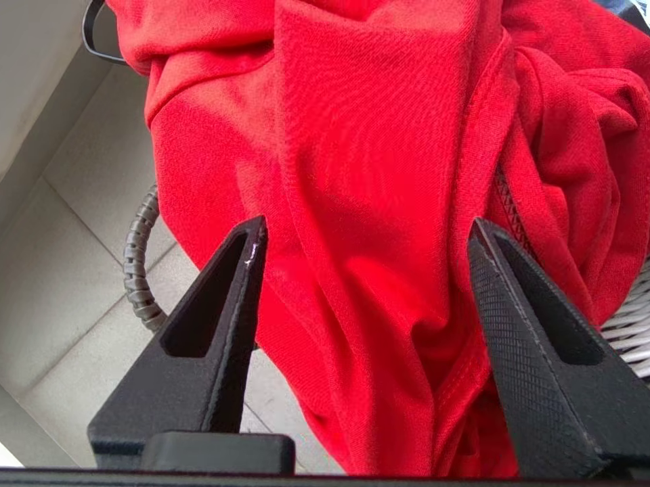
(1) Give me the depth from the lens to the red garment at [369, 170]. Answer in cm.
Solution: It's roughly 13.5 centimetres from the lens.
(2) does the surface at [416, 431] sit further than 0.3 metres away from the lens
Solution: no
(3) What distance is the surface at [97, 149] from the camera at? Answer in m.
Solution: 0.696 metres from the camera.
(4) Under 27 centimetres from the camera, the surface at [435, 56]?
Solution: yes
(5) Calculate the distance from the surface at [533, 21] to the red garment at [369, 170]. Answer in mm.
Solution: They're about 87 millimetres apart.
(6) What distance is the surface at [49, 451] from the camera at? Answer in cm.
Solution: The camera is 106.8 centimetres from the surface at [49, 451].
